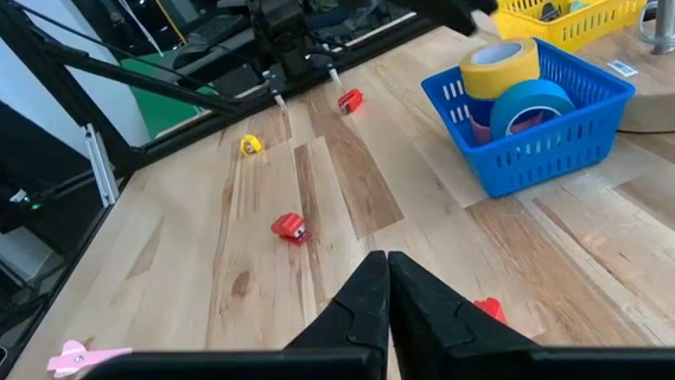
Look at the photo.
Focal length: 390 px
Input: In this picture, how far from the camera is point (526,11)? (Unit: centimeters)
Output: 48.9 centimeters
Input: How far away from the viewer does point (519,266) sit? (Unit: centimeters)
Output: 23.7 centimeters
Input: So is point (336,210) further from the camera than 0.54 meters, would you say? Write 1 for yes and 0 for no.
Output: 0
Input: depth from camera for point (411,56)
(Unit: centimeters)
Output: 63.5 centimeters
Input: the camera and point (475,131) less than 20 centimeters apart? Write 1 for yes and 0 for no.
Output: 0
